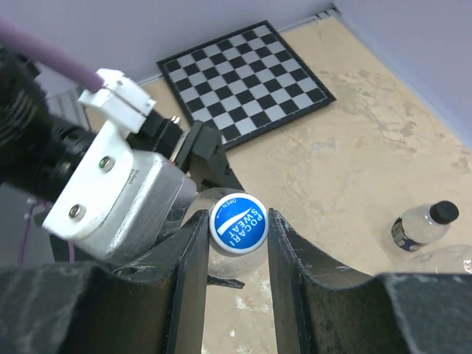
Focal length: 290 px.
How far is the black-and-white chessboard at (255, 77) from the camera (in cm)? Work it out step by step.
True span ≈ 30.7 cm
Endpoints: (183, 110), (299, 58)
Span in pixels = √((299 − 183)² + (110 − 58)²) = 127 px
Distance = focal length × true span / span in pixels = 290 × 30.7 / 127 = 70.1 cm
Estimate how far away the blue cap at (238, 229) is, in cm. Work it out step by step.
True span ≈ 2.8 cm
Endpoints: (238, 193), (238, 254)
Span in pixels = 254 − 193 = 61 px
Distance = focal length × true span / span in pixels = 290 × 2.8 / 61 = 13.3 cm
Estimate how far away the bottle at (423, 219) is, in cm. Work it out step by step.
True span ≈ 5.4 cm
Endpoints: (416, 206), (434, 240)
Span in pixels = √((434 − 416)² + (240 − 206)²) = 38 px
Distance = focal length × true span / span in pixels = 290 × 5.4 / 38 = 41.2 cm
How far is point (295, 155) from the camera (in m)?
0.61
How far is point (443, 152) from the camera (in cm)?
60.1
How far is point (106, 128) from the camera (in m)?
0.12
